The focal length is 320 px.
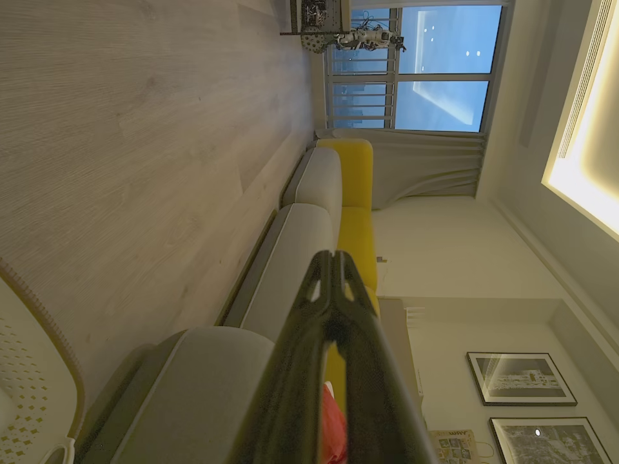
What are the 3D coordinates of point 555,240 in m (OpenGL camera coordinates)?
(2.263, -0.084, -2.676)

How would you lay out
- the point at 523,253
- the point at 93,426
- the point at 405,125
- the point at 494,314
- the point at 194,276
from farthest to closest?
the point at 405,125, the point at 523,253, the point at 494,314, the point at 194,276, the point at 93,426

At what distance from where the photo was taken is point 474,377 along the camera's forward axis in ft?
6.93

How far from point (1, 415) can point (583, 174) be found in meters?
3.40

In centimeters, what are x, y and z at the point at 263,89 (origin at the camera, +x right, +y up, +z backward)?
(-25.0, 76.9, -169.8)

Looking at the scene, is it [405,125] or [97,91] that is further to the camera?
[405,125]

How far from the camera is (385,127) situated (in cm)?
378.0

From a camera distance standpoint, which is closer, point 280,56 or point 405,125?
point 280,56

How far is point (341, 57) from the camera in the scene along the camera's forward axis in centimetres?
352.9

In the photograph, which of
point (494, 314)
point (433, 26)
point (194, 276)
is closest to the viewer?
point (194, 276)

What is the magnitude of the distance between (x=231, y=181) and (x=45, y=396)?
986 mm

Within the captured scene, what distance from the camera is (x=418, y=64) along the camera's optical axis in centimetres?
340.7

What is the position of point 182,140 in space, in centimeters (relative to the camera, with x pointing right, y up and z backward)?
(-36.7, 26.4, -93.2)

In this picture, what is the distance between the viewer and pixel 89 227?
623 millimetres

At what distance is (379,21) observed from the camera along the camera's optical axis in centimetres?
317.8

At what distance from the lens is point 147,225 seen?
0.79 metres

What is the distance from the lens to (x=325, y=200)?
201.0cm

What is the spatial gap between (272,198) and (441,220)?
7.412 feet

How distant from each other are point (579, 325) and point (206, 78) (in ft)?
9.16

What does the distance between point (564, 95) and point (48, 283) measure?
3.62 m

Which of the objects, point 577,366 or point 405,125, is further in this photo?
point 405,125

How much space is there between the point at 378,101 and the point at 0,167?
12.399 feet

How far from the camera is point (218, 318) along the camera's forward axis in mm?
1194
